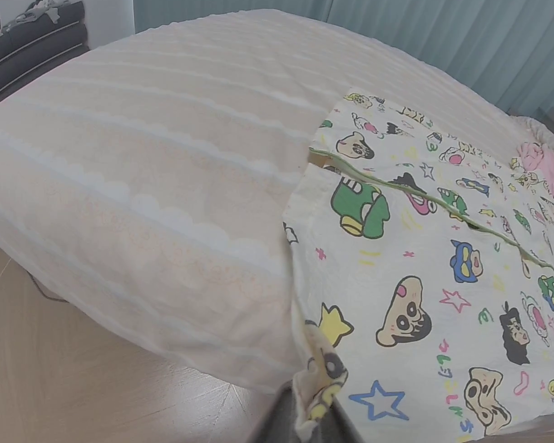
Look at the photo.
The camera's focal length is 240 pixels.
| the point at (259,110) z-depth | 27.2 cm |
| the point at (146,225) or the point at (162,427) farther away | the point at (162,427) |
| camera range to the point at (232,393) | 42.3 cm |
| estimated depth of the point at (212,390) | 42.2 cm |
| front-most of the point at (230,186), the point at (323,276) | the point at (323,276) |
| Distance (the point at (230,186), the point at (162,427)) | 51.8 cm |
